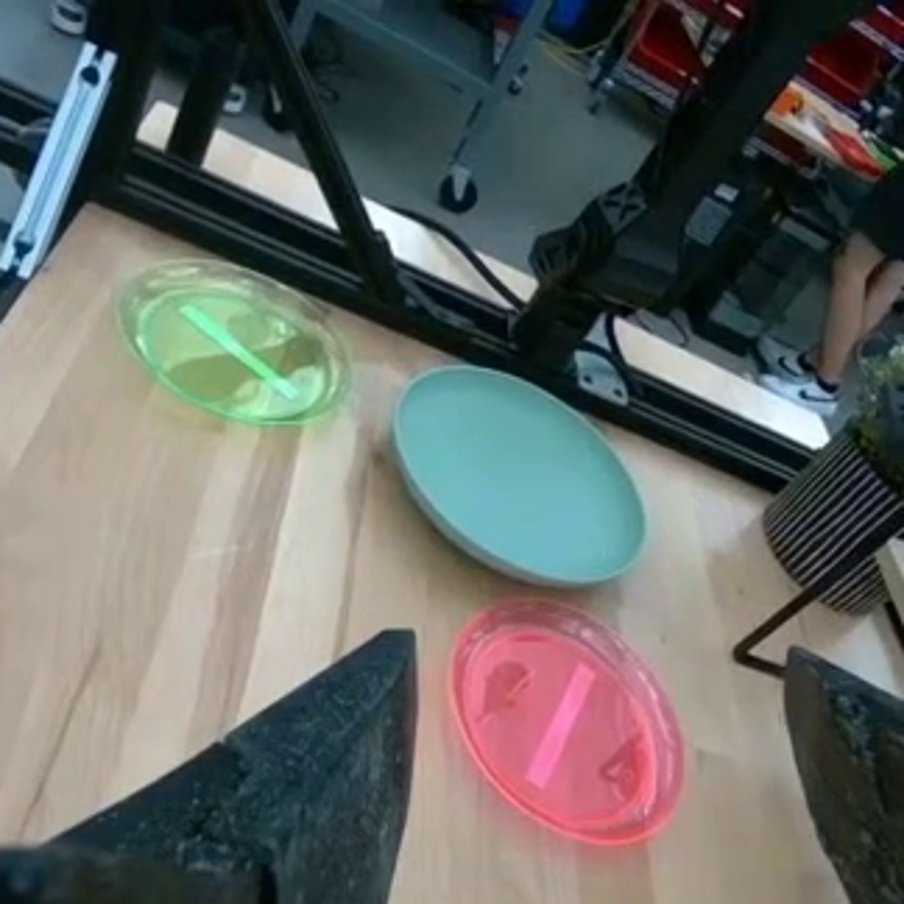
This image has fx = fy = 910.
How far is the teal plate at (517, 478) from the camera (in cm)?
61.6
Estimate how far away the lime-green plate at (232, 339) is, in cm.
57.7
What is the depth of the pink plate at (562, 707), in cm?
51.5
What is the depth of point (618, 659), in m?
0.58
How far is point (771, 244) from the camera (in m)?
3.24
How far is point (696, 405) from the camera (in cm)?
83.1
